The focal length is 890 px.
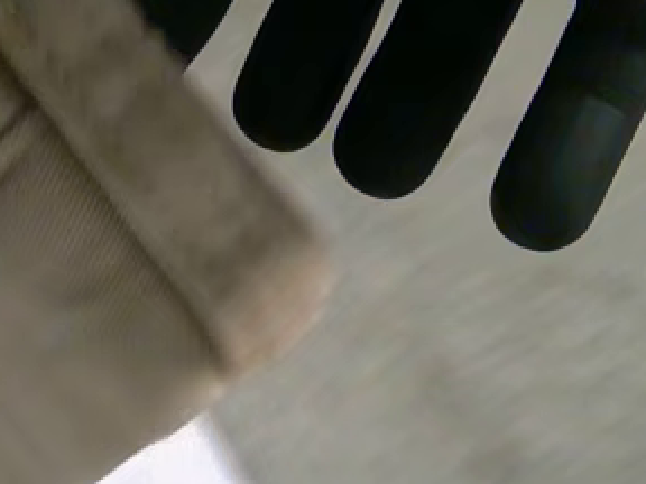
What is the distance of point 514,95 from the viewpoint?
1.952 feet

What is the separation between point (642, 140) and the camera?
1.900 ft

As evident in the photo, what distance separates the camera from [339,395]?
61.6cm

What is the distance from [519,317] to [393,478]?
13.8 cm

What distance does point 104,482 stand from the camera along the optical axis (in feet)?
1.489

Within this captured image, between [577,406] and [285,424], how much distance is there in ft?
0.642

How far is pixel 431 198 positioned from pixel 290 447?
0.199 meters

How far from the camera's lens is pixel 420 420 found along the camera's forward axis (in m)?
0.604

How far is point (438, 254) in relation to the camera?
23.75 inches

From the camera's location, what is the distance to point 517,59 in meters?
0.595

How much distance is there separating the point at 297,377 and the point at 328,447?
52 millimetres

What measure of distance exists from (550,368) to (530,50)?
0.211m

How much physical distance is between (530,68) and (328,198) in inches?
6.33

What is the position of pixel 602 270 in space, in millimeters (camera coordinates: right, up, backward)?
(180, -18, -582)

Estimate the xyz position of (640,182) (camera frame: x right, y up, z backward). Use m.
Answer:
(0.203, 0.038, -0.579)

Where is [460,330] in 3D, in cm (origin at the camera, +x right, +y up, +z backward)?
(9.2, -5.9, -60.0)

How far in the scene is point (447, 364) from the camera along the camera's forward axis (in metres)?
0.601

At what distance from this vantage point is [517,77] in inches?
23.41
